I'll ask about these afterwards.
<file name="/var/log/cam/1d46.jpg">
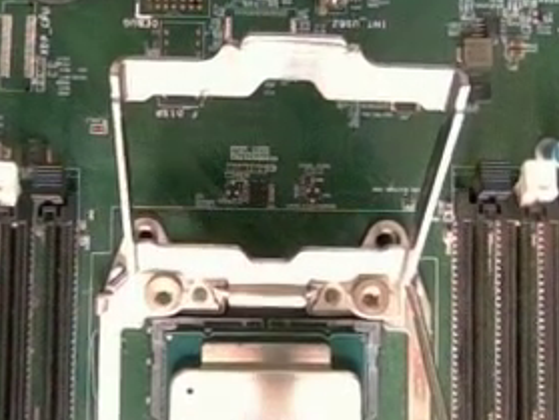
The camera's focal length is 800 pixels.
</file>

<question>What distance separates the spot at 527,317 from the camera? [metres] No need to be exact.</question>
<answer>0.19</answer>
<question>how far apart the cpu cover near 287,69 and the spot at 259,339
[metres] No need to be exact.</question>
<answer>0.07</answer>
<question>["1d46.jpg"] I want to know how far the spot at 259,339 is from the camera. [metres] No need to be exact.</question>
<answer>0.18</answer>
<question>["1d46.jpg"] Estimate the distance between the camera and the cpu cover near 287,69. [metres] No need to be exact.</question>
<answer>0.13</answer>
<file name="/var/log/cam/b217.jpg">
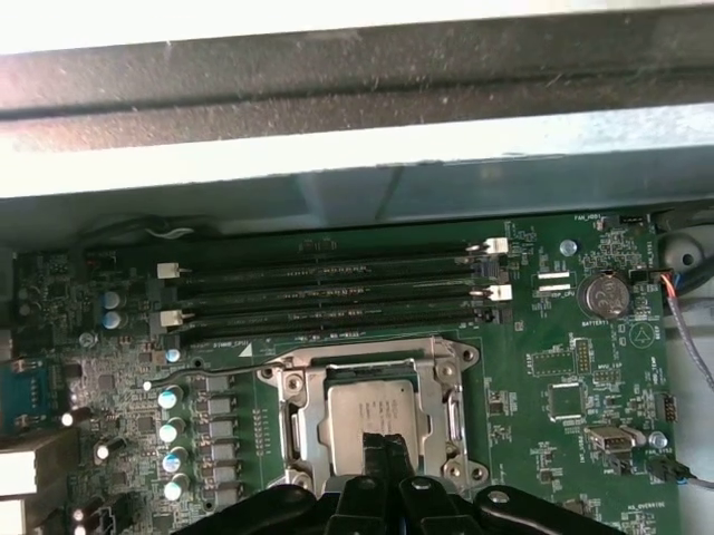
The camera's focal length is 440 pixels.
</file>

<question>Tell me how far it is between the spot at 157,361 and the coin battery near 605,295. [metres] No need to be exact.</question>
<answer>0.21</answer>
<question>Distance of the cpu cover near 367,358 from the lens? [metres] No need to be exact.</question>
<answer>0.20</answer>
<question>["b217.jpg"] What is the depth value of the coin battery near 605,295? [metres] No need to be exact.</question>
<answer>0.20</answer>
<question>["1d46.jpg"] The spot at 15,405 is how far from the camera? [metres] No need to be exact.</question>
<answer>0.18</answer>
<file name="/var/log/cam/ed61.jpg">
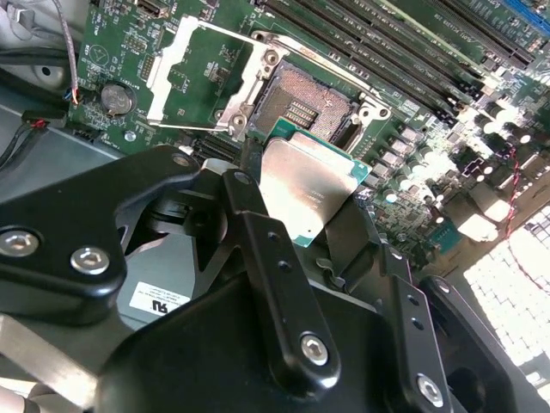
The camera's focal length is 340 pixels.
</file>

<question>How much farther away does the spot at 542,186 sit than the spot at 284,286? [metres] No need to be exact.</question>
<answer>0.15</answer>
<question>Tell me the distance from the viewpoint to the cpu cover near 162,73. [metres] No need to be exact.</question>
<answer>0.17</answer>
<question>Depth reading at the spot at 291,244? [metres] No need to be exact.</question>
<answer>0.09</answer>
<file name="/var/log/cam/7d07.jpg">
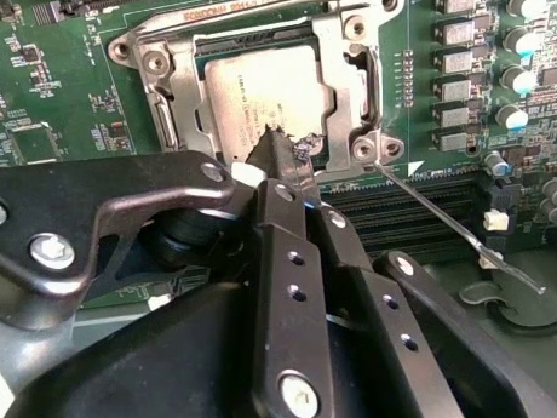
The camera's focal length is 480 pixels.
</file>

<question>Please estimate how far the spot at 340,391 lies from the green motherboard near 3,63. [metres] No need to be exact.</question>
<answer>0.16</answer>
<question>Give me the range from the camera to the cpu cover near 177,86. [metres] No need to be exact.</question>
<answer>0.17</answer>
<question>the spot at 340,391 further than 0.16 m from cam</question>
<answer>nope</answer>
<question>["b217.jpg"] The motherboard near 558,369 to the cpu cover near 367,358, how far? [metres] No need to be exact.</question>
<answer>0.09</answer>
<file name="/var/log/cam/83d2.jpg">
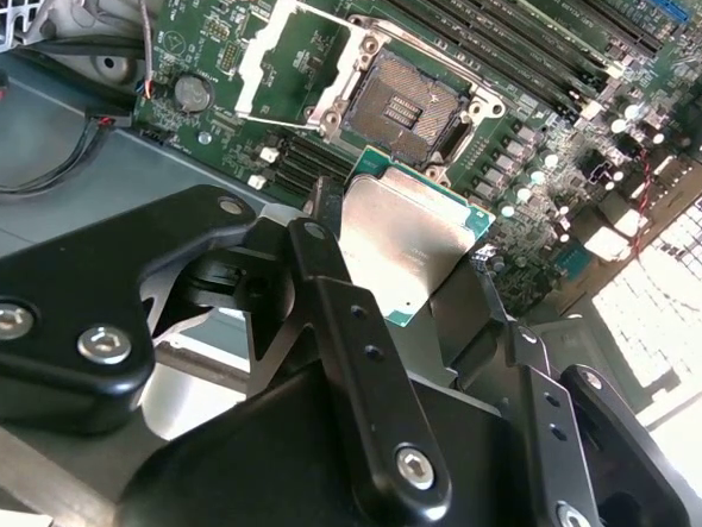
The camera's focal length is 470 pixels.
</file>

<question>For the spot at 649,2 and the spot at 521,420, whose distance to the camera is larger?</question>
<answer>spot at 649,2</answer>
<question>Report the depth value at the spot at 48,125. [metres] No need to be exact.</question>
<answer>0.26</answer>
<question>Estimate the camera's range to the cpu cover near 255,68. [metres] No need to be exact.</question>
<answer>0.22</answer>
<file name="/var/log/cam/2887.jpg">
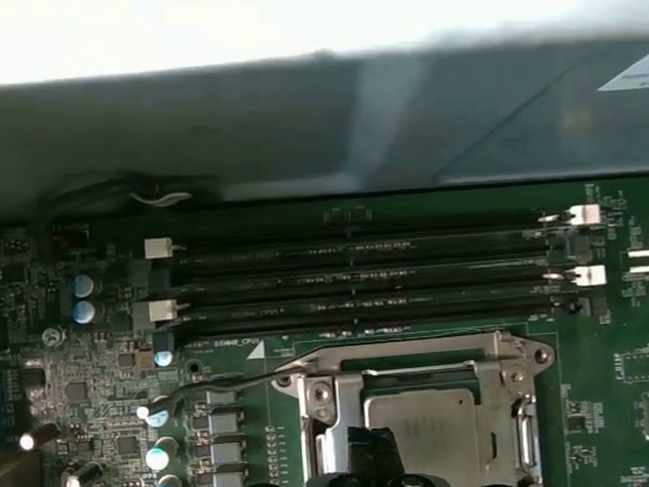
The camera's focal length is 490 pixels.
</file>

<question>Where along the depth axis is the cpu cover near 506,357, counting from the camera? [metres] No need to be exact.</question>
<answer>0.17</answer>
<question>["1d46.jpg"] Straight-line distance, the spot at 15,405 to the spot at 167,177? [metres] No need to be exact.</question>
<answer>0.06</answer>
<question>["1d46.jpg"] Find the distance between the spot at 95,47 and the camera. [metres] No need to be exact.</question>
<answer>0.18</answer>
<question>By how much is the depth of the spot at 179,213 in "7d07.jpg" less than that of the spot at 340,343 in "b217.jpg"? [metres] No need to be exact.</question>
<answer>0.10</answer>
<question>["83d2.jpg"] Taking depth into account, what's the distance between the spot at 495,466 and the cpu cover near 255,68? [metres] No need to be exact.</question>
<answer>0.20</answer>
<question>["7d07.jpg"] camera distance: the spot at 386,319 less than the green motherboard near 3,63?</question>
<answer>yep</answer>
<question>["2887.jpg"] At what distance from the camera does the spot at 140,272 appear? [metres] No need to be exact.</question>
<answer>0.18</answer>
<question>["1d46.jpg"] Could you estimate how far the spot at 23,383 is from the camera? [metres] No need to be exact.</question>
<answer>0.18</answer>
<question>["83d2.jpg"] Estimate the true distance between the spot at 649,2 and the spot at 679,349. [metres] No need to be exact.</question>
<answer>0.18</answer>
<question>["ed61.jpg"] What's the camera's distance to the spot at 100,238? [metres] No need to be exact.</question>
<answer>0.07</answer>
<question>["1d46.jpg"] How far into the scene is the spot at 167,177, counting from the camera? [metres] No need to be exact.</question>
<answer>0.18</answer>
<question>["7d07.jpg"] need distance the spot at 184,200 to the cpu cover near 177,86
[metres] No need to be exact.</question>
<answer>0.08</answer>
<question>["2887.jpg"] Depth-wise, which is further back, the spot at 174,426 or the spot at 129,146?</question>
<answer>spot at 174,426</answer>
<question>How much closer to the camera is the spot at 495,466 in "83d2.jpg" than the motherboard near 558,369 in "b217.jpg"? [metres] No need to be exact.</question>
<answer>0.13</answer>
